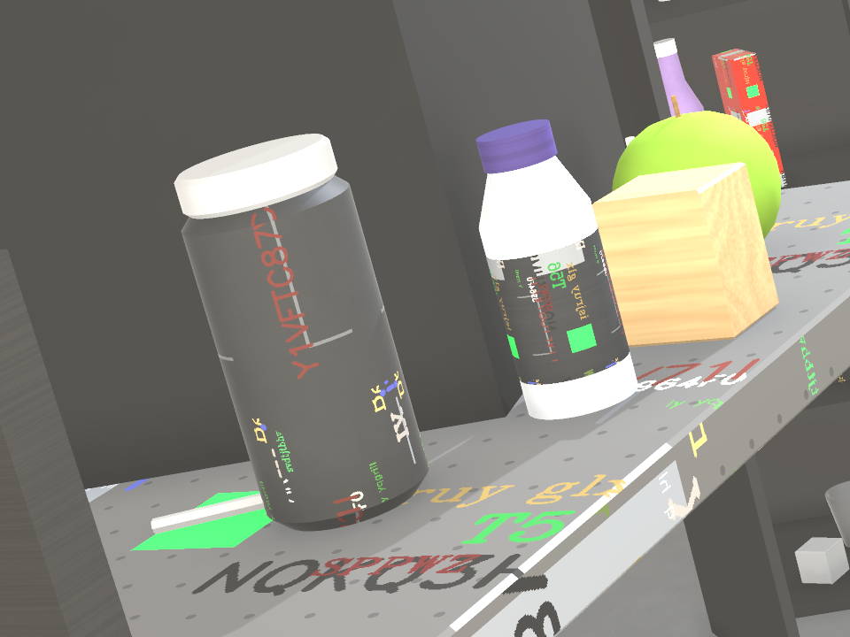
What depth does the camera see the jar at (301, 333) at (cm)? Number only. 81.5
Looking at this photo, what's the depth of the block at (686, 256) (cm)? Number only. 93.8
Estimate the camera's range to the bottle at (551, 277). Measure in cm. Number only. 88.1
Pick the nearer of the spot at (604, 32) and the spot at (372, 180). spot at (372, 180)
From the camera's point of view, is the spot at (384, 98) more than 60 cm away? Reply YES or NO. YES
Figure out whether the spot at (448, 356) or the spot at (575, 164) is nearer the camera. spot at (448, 356)
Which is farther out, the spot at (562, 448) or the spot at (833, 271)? spot at (833, 271)
